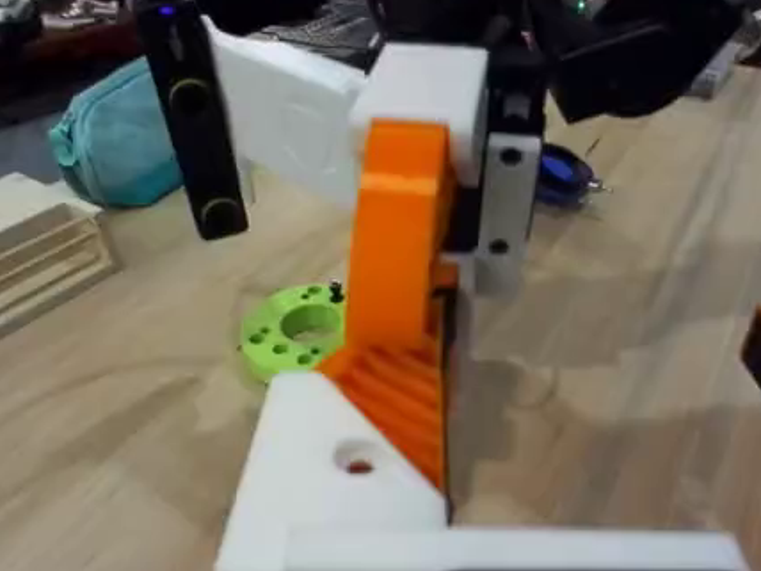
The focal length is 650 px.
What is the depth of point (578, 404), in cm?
38.9
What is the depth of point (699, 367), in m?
0.416
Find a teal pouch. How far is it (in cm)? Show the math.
Pixel: (112, 146)
Opposite edges: (92, 85), (132, 205)
Size in the image = √((132 - 92)² + (205 - 85)²) = 126 px
Real size ≈ 10.5 cm
Distance = focal length × real size / size in the image = 650 × 10.5 / 126 = 54.2 cm
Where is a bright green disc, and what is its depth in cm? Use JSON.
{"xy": [294, 328], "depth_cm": 43.1}
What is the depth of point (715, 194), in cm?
59.3
